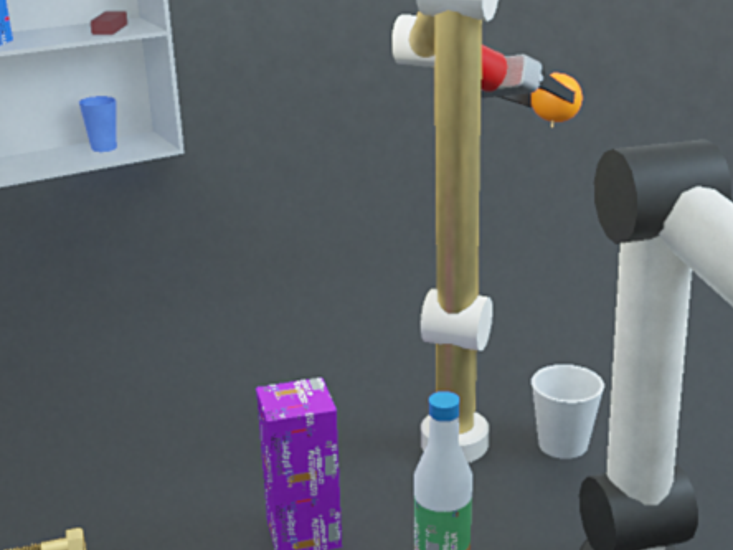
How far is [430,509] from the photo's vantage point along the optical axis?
3.581ft

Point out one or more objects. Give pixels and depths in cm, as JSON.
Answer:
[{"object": "box", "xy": [301, 466], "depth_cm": 115.7}, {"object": "bottle", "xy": [443, 504], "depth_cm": 108.4}]

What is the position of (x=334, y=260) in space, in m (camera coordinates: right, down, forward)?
(-0.057, -0.026, 1.938)

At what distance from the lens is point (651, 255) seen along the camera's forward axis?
96.6cm

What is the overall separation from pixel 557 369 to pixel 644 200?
0.50 metres

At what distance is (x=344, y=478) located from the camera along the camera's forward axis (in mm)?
1339

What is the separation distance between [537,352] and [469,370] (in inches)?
12.63

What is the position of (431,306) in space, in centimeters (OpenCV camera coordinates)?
(7.9, 3.8, 129.4)

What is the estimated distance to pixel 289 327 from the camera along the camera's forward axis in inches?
67.19

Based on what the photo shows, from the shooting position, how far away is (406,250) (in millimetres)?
1972

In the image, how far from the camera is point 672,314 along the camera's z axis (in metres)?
0.99

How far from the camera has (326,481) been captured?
117.3cm

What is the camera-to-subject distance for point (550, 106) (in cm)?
165.0
